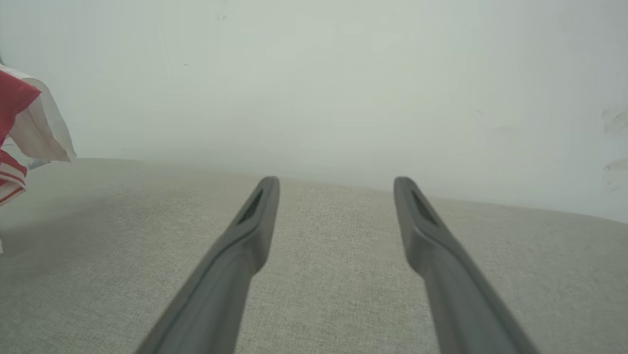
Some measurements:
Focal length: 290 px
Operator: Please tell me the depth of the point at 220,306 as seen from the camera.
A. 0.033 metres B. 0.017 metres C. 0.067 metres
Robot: C. 0.067 metres
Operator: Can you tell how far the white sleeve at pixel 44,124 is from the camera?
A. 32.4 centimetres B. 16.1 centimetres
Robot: A. 32.4 centimetres
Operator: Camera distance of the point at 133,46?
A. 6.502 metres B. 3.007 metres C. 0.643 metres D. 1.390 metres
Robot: C. 0.643 metres
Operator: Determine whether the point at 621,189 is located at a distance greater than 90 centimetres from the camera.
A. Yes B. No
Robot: B. No
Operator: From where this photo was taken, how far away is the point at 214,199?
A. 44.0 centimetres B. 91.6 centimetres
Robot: A. 44.0 centimetres
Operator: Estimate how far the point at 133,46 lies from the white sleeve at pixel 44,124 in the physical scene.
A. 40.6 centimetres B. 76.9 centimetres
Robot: A. 40.6 centimetres
